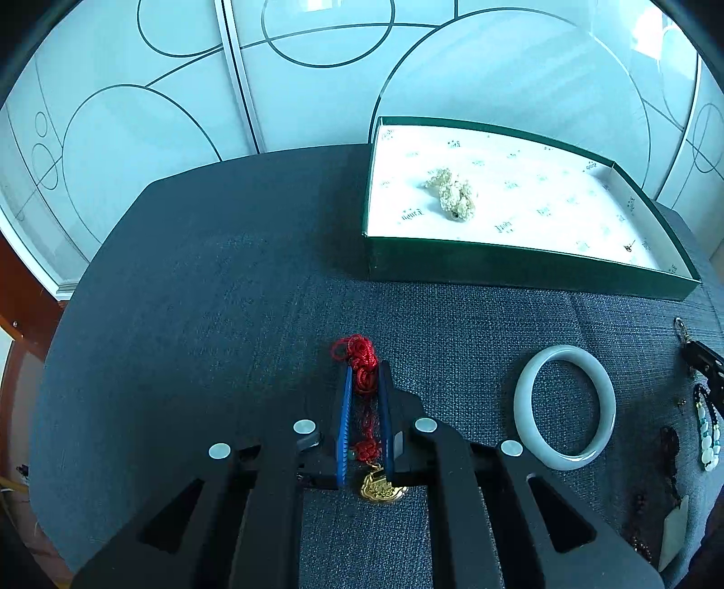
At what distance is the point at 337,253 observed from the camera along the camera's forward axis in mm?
183

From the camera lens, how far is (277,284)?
0.560ft

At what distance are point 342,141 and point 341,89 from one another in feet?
0.25

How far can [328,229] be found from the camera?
0.20 m

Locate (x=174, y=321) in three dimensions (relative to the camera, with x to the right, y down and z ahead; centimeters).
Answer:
(-13.3, 1.3, 15.9)

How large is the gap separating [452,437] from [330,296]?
0.369 ft

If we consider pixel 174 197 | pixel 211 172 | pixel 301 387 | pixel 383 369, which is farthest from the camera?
pixel 211 172

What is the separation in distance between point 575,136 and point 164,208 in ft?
1.81

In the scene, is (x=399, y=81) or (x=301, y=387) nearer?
(x=301, y=387)

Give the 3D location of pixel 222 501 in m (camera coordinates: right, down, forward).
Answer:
(-0.032, 0.044, 0.044)

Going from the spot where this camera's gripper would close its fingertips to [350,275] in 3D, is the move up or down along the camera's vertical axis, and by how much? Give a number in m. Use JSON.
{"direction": "up", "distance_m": 0.052}

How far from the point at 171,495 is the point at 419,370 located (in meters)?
0.12

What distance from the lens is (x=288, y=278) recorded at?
0.17 metres

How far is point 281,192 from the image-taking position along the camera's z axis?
235mm

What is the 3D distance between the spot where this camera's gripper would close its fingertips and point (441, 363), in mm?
39

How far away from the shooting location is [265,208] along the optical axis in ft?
0.73

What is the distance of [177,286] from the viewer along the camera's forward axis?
0.583 feet

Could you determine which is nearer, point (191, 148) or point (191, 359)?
point (191, 359)

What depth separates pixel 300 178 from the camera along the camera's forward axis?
24.7 centimetres

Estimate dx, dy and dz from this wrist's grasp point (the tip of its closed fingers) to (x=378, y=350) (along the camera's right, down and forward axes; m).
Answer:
(0.007, -0.011, 0.011)

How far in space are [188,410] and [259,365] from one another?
5.2 centimetres

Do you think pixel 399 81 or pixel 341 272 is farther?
pixel 399 81

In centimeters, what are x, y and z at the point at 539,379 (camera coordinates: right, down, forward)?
(9.4, 4.1, 12.4)

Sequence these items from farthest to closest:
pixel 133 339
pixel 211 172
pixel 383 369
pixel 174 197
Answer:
pixel 211 172, pixel 174 197, pixel 133 339, pixel 383 369

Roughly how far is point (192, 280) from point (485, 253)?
199mm

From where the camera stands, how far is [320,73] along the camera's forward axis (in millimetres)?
242

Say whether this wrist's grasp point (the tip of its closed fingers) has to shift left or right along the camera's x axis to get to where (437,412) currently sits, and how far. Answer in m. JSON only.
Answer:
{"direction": "right", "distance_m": 0.034}
